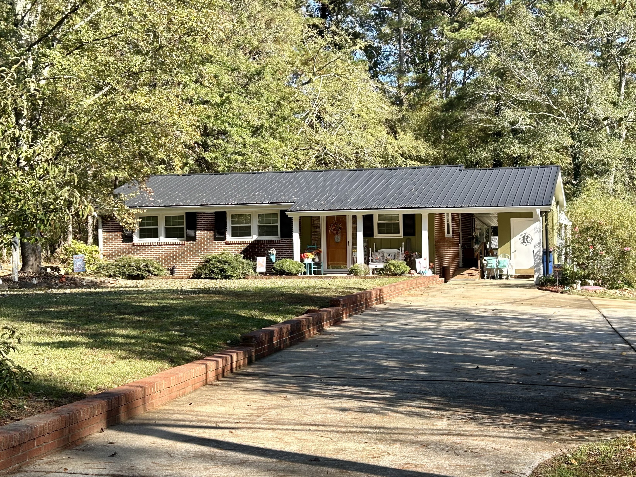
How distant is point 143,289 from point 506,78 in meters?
27.0

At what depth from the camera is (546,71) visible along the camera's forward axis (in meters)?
36.3

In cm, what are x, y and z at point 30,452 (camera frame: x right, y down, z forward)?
(-208, 154, 513)

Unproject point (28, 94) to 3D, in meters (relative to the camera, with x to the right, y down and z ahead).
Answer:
(-2.56, -1.27, 6.31)

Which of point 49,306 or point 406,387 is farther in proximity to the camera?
point 49,306

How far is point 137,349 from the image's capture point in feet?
28.8

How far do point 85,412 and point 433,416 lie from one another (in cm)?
300

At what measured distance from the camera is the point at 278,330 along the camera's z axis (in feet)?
33.2

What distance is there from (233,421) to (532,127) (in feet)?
106

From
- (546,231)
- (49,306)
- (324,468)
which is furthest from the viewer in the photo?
(546,231)

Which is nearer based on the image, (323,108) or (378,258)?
(378,258)

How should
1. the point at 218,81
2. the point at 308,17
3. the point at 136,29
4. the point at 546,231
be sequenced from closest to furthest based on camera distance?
the point at 136,29 < the point at 546,231 < the point at 218,81 < the point at 308,17

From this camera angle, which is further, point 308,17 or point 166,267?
point 308,17

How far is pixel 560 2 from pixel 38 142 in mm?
39494

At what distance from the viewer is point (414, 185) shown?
2775 cm

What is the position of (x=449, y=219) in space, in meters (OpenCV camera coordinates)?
(5.22, -0.75, 28.22)

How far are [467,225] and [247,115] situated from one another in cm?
1248

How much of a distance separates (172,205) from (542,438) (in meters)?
24.6

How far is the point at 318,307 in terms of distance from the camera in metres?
14.0

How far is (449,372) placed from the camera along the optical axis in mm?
8435

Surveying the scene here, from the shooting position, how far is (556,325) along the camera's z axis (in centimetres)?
1288

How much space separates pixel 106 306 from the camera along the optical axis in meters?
13.5

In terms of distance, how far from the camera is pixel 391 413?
257 inches
